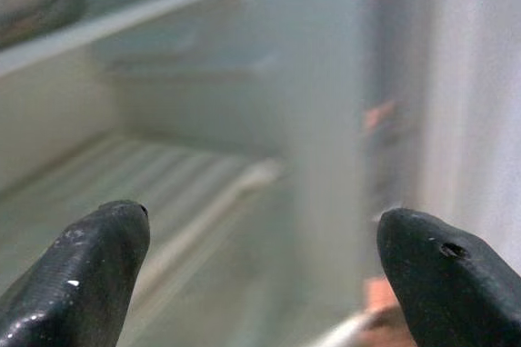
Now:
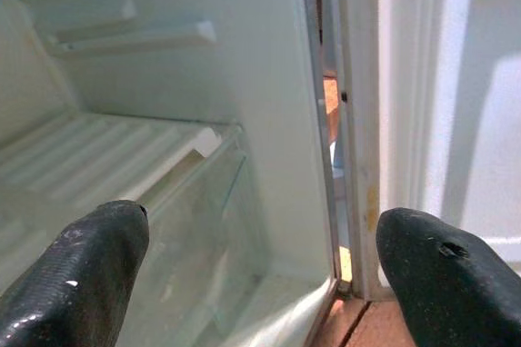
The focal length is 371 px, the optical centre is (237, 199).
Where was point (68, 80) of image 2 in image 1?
[116, 102]
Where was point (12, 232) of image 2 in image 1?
hidden
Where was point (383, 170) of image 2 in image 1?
hidden
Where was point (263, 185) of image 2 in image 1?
[301, 216]
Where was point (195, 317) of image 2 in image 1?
[228, 344]
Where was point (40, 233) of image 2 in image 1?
hidden
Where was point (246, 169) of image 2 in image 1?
[287, 200]
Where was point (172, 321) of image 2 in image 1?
out of view
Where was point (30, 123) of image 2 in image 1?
[77, 141]
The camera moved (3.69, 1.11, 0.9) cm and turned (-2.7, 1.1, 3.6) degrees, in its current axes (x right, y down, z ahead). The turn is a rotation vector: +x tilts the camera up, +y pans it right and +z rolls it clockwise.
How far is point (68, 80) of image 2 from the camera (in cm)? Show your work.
Match in image 1: (116, 102)
Lens distortion: small
With the camera's turn undone = (116, 102) rotated by (2.7, -1.1, -3.6) degrees = (100, 91)
Shift in x = 100 - 68 = 32 px
Pixels from centre = 100 - 237 = -137 px
Depth = (focal length × move right - pixels from centre × move ahead) / shift = (371 × 3.69 - (-137) × 0.9) / 32 = (1368.99 - (-123.3)) / 32 = 1492.29 / 32 = 46.6 cm
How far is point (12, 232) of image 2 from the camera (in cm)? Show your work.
Match in image 1: hidden, so can't triangulate
Depth by eye ≈ 27.1 cm
